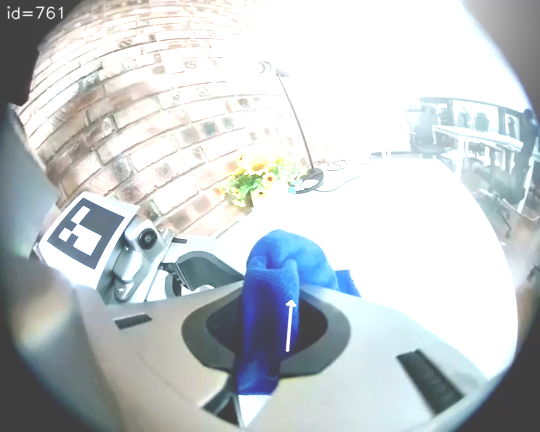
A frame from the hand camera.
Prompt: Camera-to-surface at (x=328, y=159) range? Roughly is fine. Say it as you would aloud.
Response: thirty-two inches

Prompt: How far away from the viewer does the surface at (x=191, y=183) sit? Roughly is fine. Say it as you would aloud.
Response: twelve inches

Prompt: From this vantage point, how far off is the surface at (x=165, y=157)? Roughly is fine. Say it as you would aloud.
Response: ten inches

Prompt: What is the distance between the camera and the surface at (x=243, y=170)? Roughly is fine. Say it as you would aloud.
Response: twelve inches

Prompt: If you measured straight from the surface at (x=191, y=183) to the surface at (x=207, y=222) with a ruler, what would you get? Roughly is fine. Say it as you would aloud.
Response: four inches

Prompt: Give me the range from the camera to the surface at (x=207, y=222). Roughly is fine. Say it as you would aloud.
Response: thirteen inches

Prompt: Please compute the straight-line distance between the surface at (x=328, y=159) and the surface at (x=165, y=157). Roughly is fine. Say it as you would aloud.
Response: thirty-six inches

